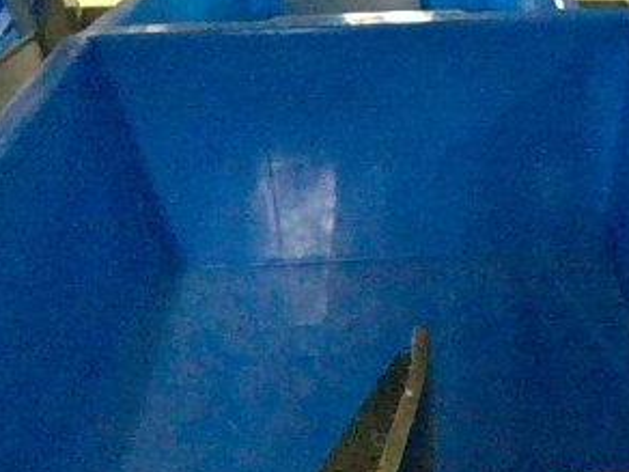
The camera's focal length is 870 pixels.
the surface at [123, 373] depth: 526 millimeters
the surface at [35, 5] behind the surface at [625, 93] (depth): 447 millimeters
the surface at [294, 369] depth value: 526 millimeters
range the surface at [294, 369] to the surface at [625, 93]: 263 millimeters
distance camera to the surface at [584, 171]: 547 millimeters
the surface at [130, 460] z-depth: 482 millimeters
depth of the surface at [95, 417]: 490 millimeters
